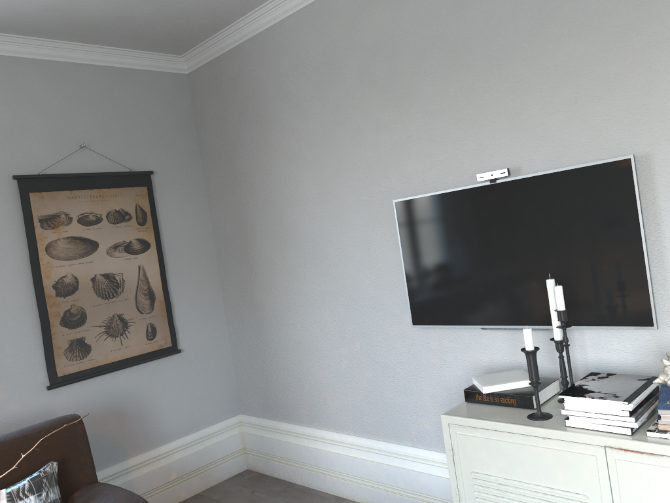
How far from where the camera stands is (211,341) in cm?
380

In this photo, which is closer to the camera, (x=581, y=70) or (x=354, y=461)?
(x=581, y=70)

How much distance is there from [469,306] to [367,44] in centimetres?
132

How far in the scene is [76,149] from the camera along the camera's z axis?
3290mm

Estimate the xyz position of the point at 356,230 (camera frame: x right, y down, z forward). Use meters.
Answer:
(0.11, -0.09, 2.97)

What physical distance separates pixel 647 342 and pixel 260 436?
2.45m

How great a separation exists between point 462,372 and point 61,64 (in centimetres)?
273

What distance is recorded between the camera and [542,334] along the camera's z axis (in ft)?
7.66

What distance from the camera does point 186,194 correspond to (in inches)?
148

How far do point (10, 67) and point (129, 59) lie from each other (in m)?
0.68

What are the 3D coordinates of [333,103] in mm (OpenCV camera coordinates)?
(-8, -737, 2974)

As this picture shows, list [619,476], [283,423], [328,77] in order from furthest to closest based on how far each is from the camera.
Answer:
[283,423] → [328,77] → [619,476]

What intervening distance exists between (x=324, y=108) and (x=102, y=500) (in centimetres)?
207

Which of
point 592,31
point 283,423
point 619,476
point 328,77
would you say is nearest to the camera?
point 619,476

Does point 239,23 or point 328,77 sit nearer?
point 328,77

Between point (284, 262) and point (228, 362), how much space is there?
0.93 metres

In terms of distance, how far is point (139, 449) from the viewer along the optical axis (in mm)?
3393

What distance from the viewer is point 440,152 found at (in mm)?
2565

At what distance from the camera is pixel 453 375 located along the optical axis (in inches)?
105

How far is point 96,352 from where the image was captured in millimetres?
3240

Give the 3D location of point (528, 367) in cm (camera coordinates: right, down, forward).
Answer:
(64, 40, 192)

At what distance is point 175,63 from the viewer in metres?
3.76

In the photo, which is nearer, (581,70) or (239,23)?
(581,70)
